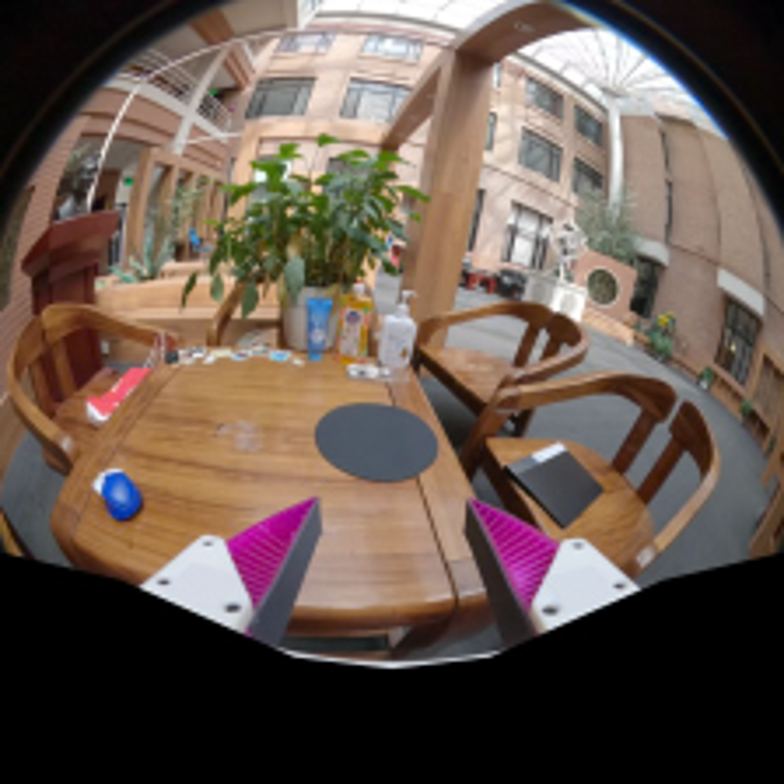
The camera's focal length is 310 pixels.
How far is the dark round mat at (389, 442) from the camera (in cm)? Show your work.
Actual size ≈ 20.5 cm
Opposite edges: (316, 442), (435, 442)
Size in pixels = 435 - 316 = 119 px
Depth = focal length × actual size / size in pixels = 310 × 20.5 / 119 = 53.4 cm
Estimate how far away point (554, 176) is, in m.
5.299
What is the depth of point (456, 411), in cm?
177.8
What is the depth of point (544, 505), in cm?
63.4
